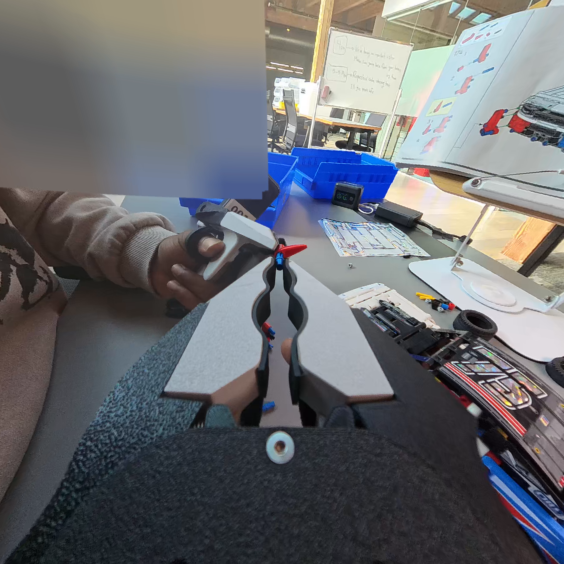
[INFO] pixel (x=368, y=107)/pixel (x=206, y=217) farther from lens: pixel (x=368, y=107)
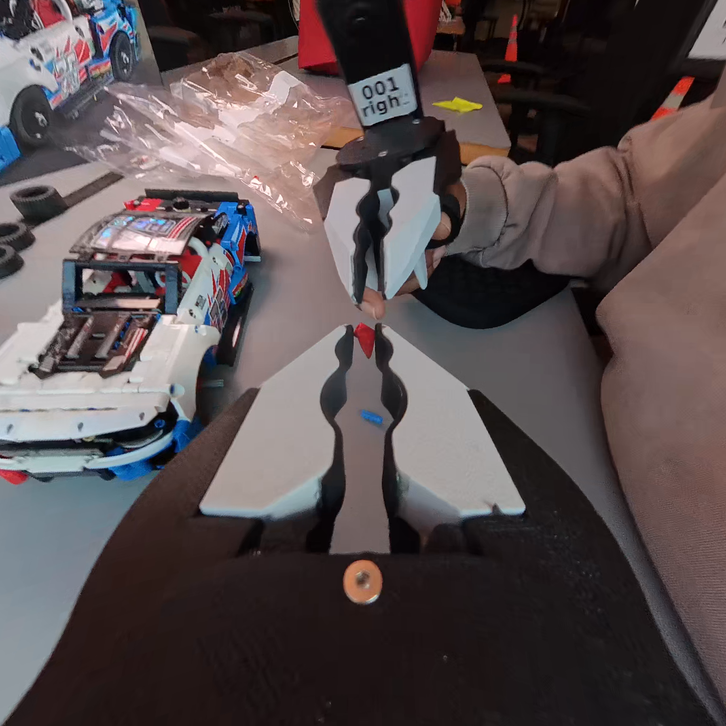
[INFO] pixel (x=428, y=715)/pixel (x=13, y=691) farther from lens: pixel (x=13, y=691)
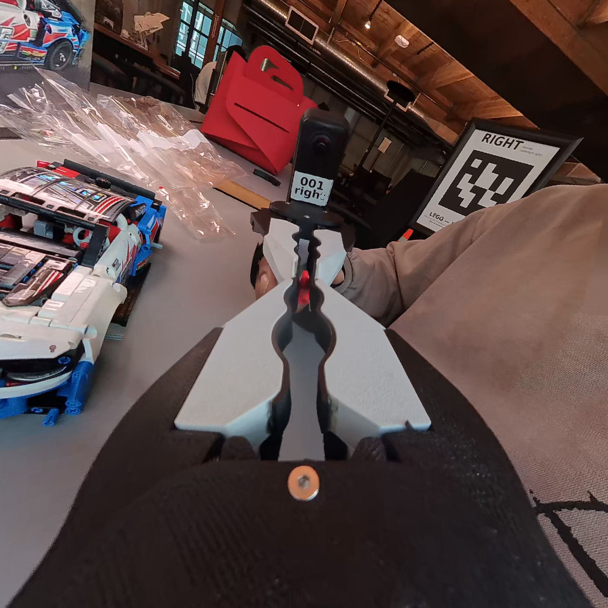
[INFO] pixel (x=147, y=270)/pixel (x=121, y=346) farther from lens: pixel (x=147, y=270)
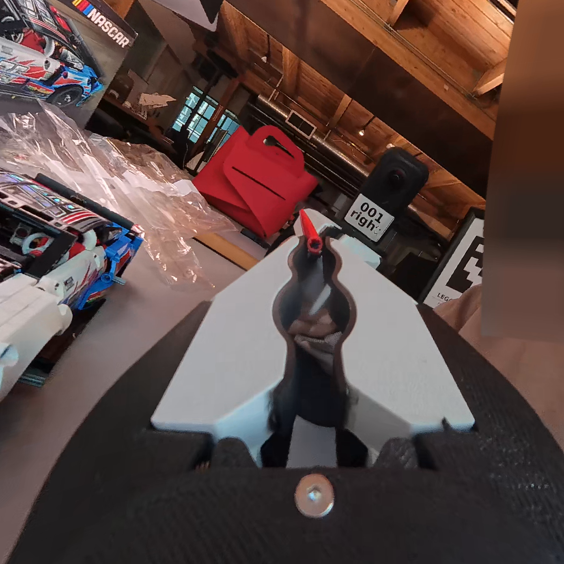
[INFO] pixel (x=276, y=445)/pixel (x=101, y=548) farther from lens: pixel (x=276, y=445)
